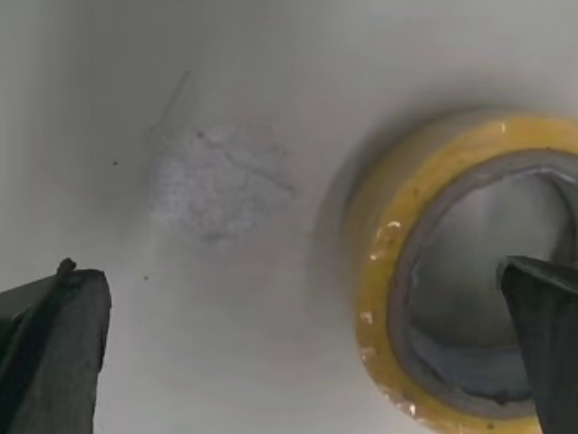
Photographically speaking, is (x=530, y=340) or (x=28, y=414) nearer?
(x=28, y=414)

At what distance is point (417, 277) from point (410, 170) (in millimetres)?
23

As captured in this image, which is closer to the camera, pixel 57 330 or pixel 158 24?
pixel 57 330

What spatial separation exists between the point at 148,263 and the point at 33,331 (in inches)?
1.47

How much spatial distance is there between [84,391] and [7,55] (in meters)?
0.051

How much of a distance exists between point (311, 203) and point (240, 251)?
14 mm

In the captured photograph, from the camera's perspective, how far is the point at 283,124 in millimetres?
102

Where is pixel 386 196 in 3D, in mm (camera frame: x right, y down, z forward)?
(14, -3, 96)

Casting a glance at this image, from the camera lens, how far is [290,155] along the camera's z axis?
103mm

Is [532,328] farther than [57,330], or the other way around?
[532,328]

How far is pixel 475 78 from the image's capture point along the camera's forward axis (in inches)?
3.97

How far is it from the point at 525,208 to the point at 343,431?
0.047 meters

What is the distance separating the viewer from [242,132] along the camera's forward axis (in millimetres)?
102

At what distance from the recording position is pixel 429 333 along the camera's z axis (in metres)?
0.112

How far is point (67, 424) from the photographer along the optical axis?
0.078m

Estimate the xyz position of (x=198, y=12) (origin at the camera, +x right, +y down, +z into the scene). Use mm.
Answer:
(-14, -30, 98)

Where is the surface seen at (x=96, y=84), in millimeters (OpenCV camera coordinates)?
(-29, -20, 100)

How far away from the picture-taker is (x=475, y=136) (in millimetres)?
92

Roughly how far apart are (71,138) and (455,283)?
0.065m

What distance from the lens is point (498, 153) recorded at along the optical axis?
0.092m

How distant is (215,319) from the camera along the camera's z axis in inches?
4.28
